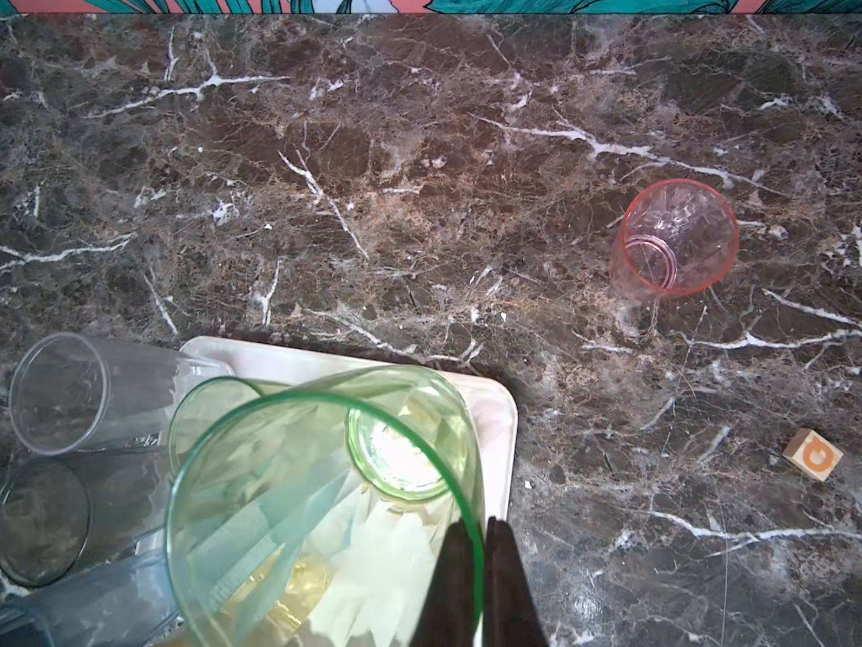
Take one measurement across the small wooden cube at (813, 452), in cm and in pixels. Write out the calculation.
Physical size ≈ 3.2 cm
Edges: (800, 470), (824, 439)
Apparent size = √((824 - 800)² + (470 - 439)²) = 39 px
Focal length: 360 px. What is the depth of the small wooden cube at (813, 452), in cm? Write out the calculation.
Depth = focal length × physical size / apparent size = 360 × 3.2 / 39 = 29.5 cm
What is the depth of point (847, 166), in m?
0.349
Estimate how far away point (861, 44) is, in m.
0.358
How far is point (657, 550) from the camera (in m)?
0.336
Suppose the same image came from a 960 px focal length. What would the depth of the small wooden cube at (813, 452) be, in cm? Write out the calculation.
Depth = focal length × physical size / apparent size = 960 × 3.2 / 39 = 78.8 cm
